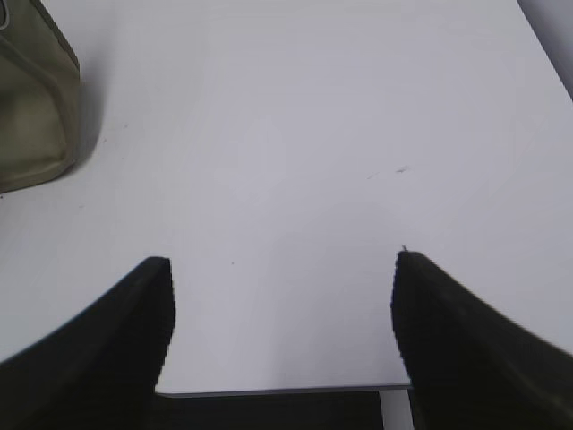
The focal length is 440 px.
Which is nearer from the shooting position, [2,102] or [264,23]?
[2,102]

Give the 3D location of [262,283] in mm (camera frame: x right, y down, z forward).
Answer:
(-20, 65, 335)

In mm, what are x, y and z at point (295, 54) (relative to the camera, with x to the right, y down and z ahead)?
(7, -155, 472)

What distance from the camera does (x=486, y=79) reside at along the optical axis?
430 millimetres

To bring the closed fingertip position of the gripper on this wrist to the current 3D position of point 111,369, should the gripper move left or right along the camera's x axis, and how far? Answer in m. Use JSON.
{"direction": "left", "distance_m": 0.032}

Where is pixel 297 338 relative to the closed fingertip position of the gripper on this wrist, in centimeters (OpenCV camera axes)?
(0.8, 7.3, 19.0)

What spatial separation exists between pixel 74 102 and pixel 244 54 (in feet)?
0.598

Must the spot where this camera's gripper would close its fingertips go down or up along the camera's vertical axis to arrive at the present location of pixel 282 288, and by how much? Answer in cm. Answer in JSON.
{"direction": "down", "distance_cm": 4.3}

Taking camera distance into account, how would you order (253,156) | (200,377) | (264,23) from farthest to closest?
1. (264,23)
2. (253,156)
3. (200,377)

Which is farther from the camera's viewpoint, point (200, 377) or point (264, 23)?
point (264, 23)

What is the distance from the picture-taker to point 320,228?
1.169 ft

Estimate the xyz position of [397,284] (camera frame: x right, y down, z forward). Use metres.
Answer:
(0.029, 0.022, 0.116)

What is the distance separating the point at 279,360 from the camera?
30.5 cm

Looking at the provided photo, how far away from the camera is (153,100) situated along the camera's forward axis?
0.451 m

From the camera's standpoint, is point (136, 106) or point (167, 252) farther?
point (136, 106)

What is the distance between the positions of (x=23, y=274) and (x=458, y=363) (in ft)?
1.212

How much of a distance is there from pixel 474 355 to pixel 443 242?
0.919 feet

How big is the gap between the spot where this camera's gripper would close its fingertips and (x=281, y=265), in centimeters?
22.3

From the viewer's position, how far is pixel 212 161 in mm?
403

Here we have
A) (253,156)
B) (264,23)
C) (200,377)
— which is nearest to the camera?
(200,377)

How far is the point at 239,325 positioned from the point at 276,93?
23.5 centimetres

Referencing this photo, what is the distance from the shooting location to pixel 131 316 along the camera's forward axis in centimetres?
9.1

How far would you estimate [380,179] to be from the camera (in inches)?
14.84

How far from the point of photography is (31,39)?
33.5 cm

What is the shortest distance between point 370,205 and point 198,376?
18.5 cm

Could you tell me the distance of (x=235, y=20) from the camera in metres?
0.511

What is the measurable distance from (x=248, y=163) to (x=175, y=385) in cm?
19.1
